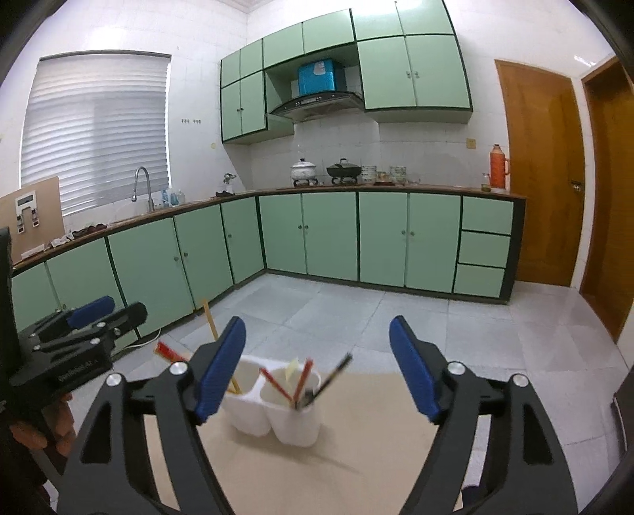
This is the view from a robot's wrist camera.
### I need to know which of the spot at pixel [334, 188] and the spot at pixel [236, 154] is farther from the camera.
the spot at pixel [236, 154]

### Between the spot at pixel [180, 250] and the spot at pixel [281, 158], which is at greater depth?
the spot at pixel [281, 158]

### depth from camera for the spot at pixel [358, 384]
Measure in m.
approximately 0.40 m

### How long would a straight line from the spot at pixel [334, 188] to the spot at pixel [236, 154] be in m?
approximately 1.39 m

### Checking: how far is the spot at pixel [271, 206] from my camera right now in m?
approximately 2.03 m

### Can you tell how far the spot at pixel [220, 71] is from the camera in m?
approximately 1.90 m

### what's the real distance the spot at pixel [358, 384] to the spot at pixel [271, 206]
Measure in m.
approximately 1.83 m

